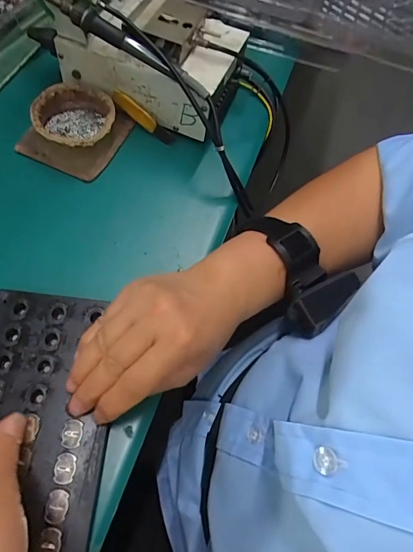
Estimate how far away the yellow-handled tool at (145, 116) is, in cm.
43.6
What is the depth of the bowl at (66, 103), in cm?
42.0
